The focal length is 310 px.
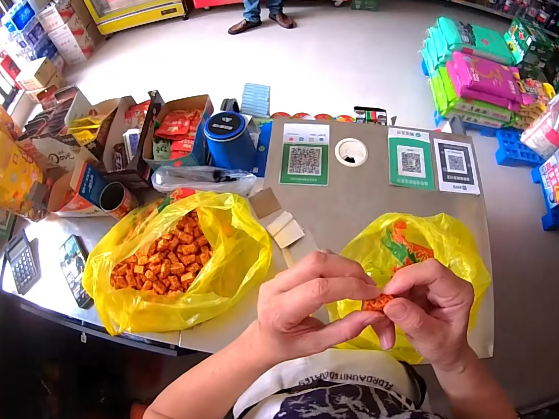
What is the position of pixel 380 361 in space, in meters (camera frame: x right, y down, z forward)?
(0.136, 0.211, 0.376)

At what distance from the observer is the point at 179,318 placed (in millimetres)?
443

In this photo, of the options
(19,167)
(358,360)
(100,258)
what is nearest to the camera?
(358,360)

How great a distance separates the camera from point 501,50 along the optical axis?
126.9 centimetres

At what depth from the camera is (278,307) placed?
207 millimetres

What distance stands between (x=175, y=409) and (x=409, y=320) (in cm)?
25.4

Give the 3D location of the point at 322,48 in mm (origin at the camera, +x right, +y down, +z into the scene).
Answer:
(269, -1059, 1834)

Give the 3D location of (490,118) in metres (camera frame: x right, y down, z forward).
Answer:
(1.192, -0.523, 1.419)

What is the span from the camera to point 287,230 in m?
0.546

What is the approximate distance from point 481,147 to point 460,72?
0.515 metres

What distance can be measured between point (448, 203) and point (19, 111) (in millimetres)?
2409

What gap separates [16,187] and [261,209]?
0.543m

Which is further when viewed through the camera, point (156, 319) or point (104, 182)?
point (104, 182)

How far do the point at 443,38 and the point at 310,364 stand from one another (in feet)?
5.973

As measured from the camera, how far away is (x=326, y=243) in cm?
55.5

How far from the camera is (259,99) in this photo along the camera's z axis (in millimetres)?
684

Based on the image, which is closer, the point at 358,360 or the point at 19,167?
the point at 358,360

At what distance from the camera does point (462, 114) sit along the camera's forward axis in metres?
1.427

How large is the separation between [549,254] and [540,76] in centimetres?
128.4

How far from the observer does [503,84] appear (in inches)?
48.51

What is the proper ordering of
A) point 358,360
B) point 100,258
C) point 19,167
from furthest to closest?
point 19,167 → point 100,258 → point 358,360

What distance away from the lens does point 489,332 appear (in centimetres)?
46.8
